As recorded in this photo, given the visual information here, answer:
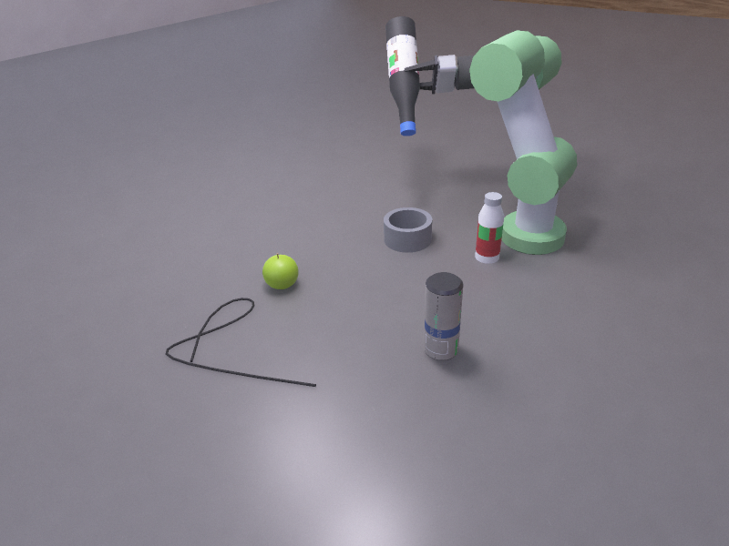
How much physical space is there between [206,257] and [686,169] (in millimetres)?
1142

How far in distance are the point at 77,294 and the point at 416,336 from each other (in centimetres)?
63.8

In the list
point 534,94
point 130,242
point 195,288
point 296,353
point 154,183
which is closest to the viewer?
point 296,353

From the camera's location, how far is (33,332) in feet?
3.02

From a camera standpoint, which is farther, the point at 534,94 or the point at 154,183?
the point at 154,183

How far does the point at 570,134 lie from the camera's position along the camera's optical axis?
1.51 metres

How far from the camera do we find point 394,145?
151.2cm

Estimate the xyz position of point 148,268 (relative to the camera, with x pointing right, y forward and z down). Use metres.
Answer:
(-0.428, 1.063, -0.008)

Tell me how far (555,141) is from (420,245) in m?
0.31

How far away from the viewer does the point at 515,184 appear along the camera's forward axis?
98.8cm

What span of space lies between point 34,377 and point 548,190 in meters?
0.90

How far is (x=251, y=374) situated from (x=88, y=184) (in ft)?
2.91

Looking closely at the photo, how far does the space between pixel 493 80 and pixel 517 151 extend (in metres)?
0.14

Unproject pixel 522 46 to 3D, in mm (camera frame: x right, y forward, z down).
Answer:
(262, 891, -375)

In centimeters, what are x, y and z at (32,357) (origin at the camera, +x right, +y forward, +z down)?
(-53.8, 87.1, 13.6)

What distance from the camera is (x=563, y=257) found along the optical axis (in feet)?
3.37

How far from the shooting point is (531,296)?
3.073 feet

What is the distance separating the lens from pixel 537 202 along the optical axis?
981 mm

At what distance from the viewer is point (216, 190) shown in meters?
1.33

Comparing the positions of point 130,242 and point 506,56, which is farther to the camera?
point 130,242

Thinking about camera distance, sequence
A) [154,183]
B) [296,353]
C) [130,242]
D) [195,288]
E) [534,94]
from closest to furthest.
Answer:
[296,353] → [534,94] → [195,288] → [130,242] → [154,183]

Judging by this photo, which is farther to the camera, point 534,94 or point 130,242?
point 130,242

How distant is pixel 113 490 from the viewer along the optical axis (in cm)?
66.6
